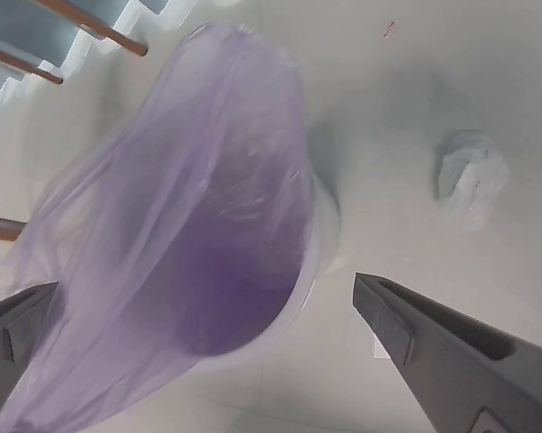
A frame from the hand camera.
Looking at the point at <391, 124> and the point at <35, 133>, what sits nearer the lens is the point at <391, 124>.
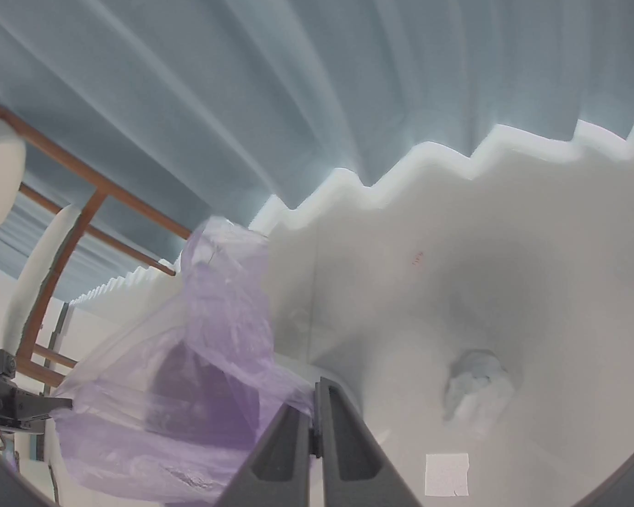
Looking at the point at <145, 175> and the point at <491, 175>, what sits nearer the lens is the point at <491, 175>.
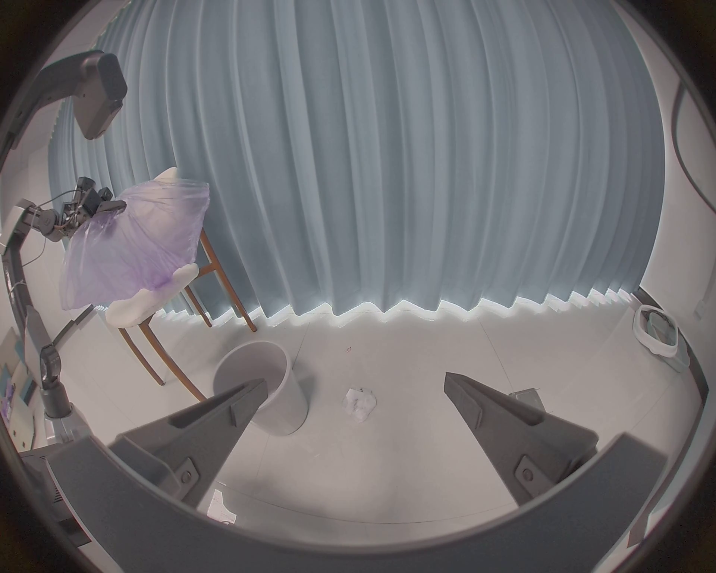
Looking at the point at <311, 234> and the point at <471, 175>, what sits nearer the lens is the point at <471, 175>.
